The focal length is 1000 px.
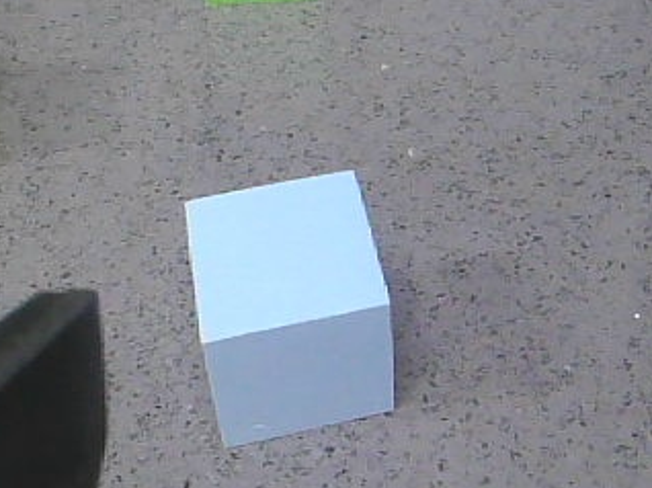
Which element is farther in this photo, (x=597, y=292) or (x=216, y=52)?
(x=216, y=52)

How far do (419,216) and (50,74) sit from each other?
0.669 ft

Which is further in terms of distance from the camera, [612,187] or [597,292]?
[612,187]

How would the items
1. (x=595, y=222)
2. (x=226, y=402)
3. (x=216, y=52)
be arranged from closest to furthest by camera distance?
(x=226, y=402) < (x=595, y=222) < (x=216, y=52)

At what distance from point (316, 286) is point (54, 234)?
0.506 feet

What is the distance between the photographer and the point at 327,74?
0.485 metres

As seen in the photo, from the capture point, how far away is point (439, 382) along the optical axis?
0.370m

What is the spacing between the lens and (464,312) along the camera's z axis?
0.388 m

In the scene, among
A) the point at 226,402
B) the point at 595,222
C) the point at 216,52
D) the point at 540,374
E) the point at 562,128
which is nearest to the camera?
the point at 226,402

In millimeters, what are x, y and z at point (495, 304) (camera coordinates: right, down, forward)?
(65, 23, 390)

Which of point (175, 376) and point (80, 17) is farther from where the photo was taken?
point (80, 17)

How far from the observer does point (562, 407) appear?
35.9 centimetres

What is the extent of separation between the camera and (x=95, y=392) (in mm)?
110

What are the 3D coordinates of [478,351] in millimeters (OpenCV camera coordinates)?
(56, 39, 376)

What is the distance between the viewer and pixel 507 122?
0.455m

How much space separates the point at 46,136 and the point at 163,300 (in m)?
0.118

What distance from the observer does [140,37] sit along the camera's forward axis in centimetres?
51.4

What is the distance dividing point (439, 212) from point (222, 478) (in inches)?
5.54

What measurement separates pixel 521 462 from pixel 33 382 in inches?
10.81

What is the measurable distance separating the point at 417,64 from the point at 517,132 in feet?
0.220

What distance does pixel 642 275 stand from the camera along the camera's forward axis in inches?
15.46

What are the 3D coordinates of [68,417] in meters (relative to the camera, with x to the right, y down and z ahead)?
(-0.025, 0.017, 0.104)

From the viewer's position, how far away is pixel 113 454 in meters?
0.361
